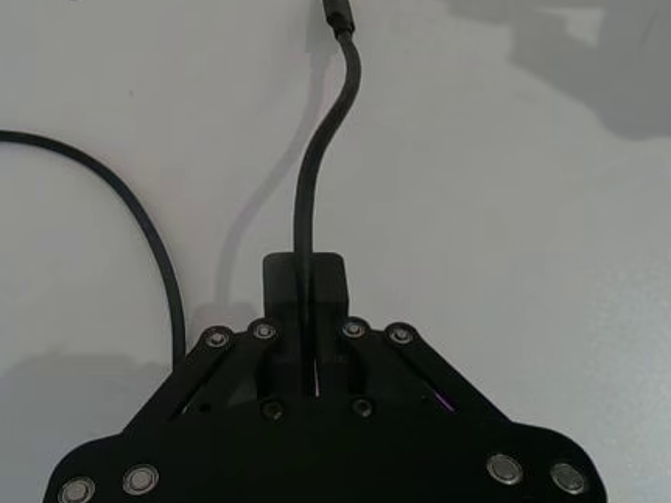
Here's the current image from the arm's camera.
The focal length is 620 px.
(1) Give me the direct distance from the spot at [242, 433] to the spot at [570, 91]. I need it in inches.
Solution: About 7.2 in
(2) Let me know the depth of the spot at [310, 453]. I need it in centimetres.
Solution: About 10.5 cm
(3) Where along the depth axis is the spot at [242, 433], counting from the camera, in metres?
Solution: About 0.108 m
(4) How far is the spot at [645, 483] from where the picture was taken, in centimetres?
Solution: About 20.5 cm
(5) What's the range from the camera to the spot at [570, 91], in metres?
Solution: About 0.229 m
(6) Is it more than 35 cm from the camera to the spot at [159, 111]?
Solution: No
